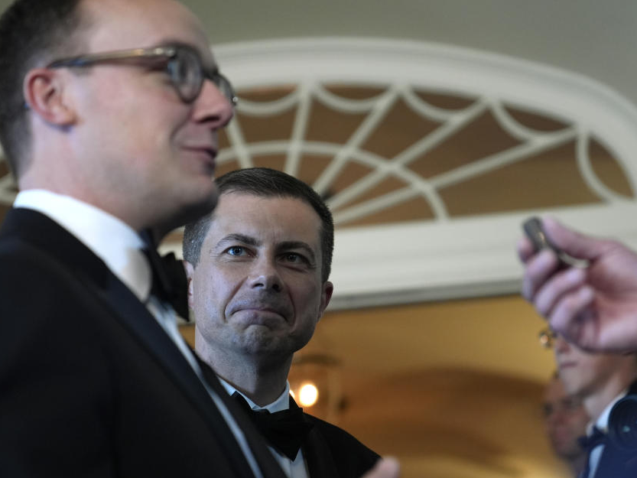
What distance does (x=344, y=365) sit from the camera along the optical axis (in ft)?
31.0

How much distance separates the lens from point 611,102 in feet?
14.8

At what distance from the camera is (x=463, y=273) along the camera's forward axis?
4.34 metres

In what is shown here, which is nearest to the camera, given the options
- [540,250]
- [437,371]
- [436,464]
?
[540,250]

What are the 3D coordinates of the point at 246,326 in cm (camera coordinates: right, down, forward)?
(-14, 17, 171)

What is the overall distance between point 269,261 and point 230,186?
0.21 m

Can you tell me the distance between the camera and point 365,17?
437cm

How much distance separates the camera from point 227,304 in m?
1.74

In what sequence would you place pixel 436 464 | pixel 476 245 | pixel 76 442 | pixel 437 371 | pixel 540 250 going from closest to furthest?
pixel 76 442, pixel 540 250, pixel 476 245, pixel 437 371, pixel 436 464

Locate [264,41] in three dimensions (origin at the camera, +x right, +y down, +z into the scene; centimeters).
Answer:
(-28, -101, 456)

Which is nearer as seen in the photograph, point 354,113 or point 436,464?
point 354,113

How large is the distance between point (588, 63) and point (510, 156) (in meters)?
0.59

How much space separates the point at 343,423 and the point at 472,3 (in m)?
7.51

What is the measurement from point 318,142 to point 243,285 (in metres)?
2.89

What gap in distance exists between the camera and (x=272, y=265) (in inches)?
70.0

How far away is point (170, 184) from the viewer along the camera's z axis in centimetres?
111

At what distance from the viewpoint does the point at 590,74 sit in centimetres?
446

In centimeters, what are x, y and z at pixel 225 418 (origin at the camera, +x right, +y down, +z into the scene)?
(-11, 22, 109)

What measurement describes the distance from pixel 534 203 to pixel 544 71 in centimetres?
67

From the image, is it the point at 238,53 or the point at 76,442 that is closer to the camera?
the point at 76,442

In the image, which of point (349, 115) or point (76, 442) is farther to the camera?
point (349, 115)

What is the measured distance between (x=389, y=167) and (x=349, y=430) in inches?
274

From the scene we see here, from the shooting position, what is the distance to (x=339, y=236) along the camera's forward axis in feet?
14.7
